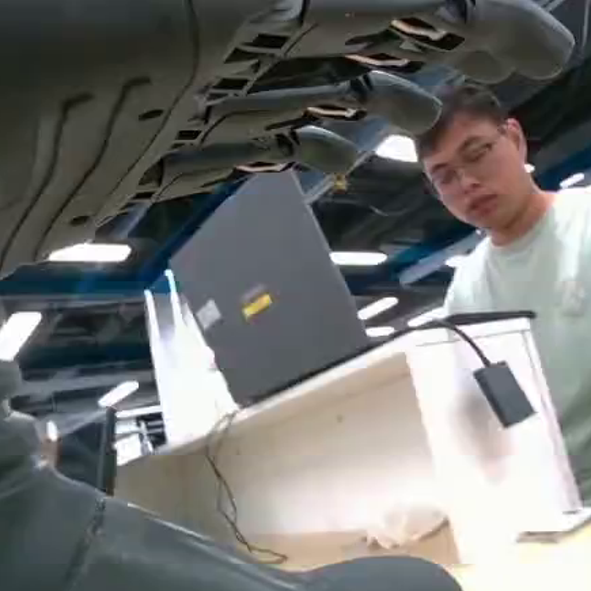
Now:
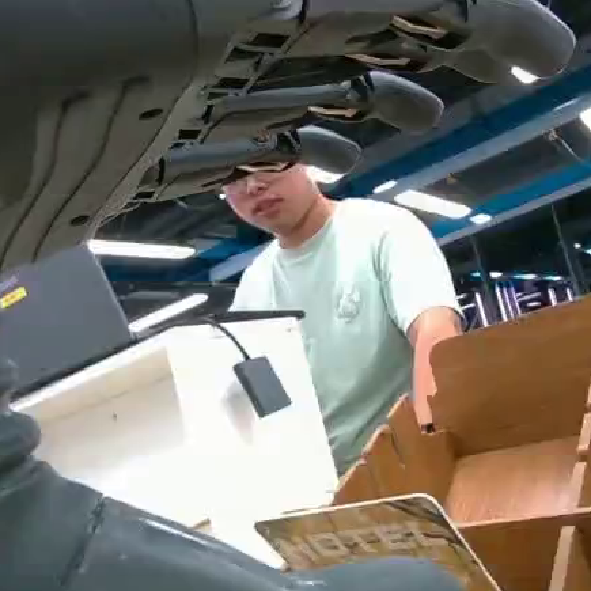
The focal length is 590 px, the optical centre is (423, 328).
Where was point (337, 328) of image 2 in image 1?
[559, 328]
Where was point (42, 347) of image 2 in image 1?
[285, 351]
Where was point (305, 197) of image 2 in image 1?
[520, 191]
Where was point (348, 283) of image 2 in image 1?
[572, 280]
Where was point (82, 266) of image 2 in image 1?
[319, 269]
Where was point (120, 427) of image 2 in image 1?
[344, 428]
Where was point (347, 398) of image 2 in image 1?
[573, 404]
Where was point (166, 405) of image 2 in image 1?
[394, 411]
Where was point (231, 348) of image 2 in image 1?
[469, 352]
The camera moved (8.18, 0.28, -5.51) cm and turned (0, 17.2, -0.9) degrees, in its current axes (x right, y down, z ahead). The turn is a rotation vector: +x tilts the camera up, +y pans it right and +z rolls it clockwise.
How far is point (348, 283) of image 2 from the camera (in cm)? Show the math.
Same point in image 1: (572, 280)
Lens distortion: small
Without the rotation = (572, 280) rotated by (0, -17.2, 0.9) degrees = (393, 282)
Parallax in x = 393 - 348 = 45 px
Pixels from centre = 393 - 423 = -30 px
Depth = (focal length · move right - pixels from centre · move ahead) / parallax = (590 · 8.18 - (-30) · (-5.51)) / 45 = (4826.2 - 165.3) / 45 = 4660.9 / 45 = 103.6 cm
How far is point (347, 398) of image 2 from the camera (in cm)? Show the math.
Same point in image 1: (573, 404)
Lens distortion: small
Without the rotation = (573, 404) rotated by (0, -17.2, 0.9) degrees = (392, 403)
Parallax in x = 392 - 347 = 45 px
Pixels from centre = 392 - 423 = -31 px
Depth = (focal length · move right - pixels from centre · move ahead) / parallax = (590 · 8.18 - (-31) · (-5.51)) / 45 = (4826.2 - 170.81) / 45 = 4655.39 / 45 = 103.5 cm
